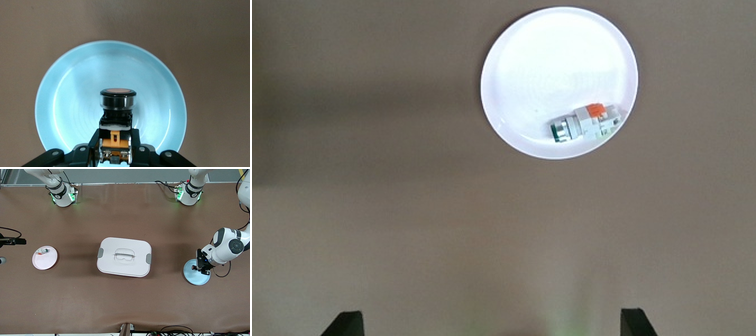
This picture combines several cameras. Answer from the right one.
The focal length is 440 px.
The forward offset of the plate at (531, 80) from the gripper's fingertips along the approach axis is 37 centimetres.
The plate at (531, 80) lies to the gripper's right.
